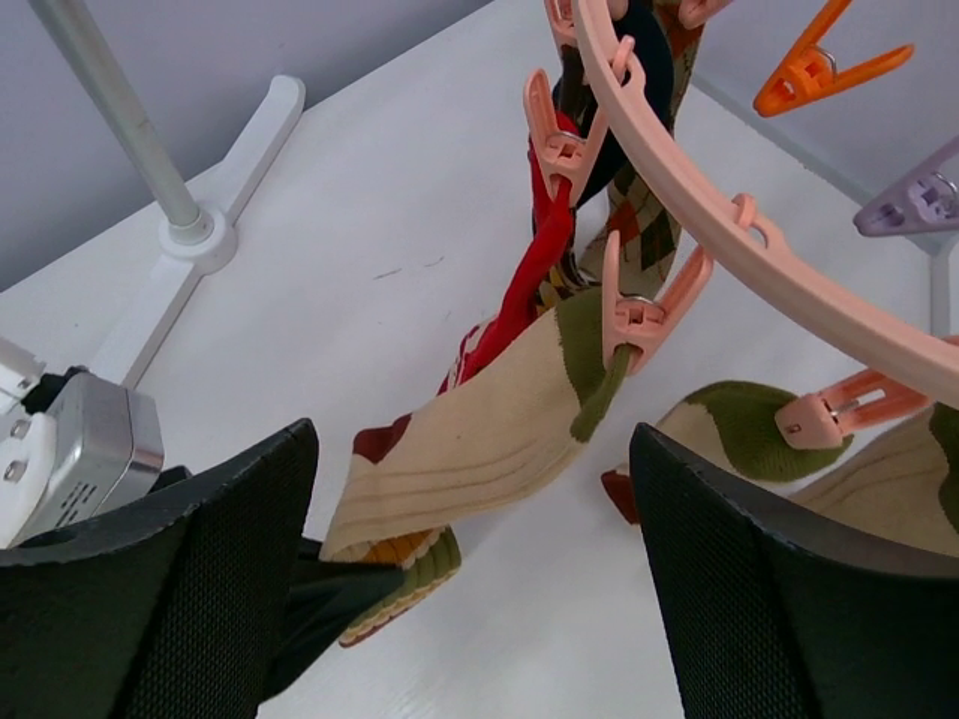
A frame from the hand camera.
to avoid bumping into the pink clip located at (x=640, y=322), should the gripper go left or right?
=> Left.
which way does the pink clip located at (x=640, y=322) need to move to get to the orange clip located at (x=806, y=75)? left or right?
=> Right.
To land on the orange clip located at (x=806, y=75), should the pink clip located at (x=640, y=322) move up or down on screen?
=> Up.
